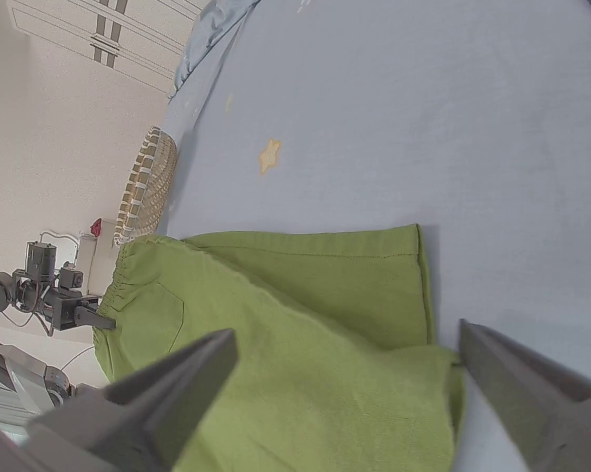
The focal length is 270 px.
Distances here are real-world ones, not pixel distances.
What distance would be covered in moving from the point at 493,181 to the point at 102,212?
363.6 centimetres

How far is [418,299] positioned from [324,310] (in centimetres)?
5.8

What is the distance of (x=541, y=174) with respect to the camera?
0.079 metres

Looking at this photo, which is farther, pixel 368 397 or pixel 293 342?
pixel 293 342

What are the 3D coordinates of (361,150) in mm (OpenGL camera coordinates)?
(41, 53, -162)

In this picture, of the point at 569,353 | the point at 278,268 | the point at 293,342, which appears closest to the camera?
the point at 569,353

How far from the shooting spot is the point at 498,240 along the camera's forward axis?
0.299ft

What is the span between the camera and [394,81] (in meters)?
0.149

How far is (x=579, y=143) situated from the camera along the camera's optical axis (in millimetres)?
67

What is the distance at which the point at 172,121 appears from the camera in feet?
2.958

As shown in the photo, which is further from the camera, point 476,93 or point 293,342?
point 293,342

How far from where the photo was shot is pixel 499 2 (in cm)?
9.4

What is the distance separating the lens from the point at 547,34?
0.244ft

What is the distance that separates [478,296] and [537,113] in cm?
8.4

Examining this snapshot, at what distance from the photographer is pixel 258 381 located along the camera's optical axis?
183mm

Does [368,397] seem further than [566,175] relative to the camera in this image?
Yes

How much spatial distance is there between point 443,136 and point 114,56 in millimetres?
2545

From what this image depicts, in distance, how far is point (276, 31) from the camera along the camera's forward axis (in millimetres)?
342

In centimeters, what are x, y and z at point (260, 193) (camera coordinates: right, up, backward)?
(-3.3, 3.8, -24.9)

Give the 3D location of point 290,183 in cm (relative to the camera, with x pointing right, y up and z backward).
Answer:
(-0.5, 4.1, -21.5)

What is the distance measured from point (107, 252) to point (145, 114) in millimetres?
1634

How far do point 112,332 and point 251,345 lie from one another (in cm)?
33.7

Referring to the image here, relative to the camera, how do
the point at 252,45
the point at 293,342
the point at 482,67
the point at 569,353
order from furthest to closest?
the point at 252,45
the point at 293,342
the point at 482,67
the point at 569,353
